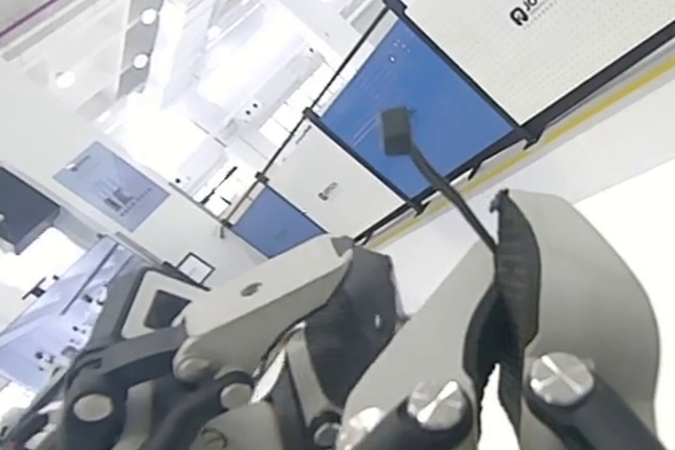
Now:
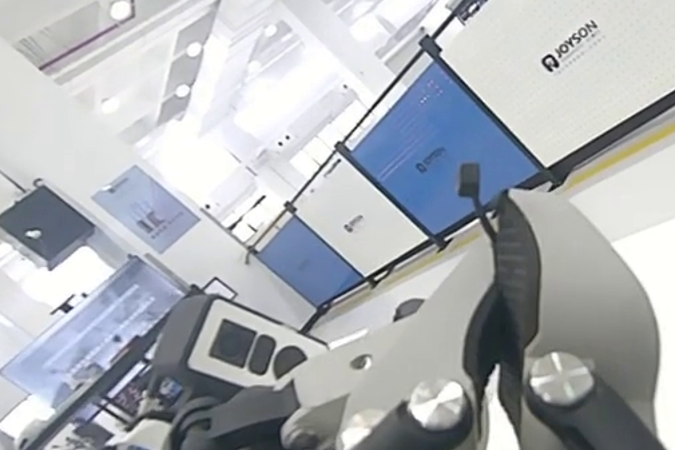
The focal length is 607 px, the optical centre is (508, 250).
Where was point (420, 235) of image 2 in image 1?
[397, 200]
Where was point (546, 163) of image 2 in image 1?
[519, 121]
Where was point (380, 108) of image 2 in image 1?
[347, 71]
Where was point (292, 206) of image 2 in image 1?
[263, 176]
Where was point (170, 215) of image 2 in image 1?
[138, 192]
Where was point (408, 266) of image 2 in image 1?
[386, 232]
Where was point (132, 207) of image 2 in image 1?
[98, 185]
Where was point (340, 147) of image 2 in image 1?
[308, 113]
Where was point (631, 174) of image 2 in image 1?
[605, 127]
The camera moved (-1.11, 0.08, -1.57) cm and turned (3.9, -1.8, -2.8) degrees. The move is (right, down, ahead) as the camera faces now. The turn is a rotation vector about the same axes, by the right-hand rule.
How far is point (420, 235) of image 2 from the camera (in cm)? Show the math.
Same point in image 1: (397, 200)
Lens distortion: small
With the camera's turn undone = (397, 200) rotated by (-3.9, 1.8, 2.8) degrees = (419, 237)
Shift in y = 237 − 235 = 2 px, too small to triangulate
Depth by eye ≈ 412.9 cm
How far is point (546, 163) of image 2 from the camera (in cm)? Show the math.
Same point in image 1: (519, 121)
Lens distortion: small
With the camera's turn undone = (519, 121) rotated by (-3.9, 1.8, 2.8) degrees = (543, 165)
Shift in x = 543 − 546 = -3 px, too small to triangulate
Depth by eye ≈ 330.4 cm
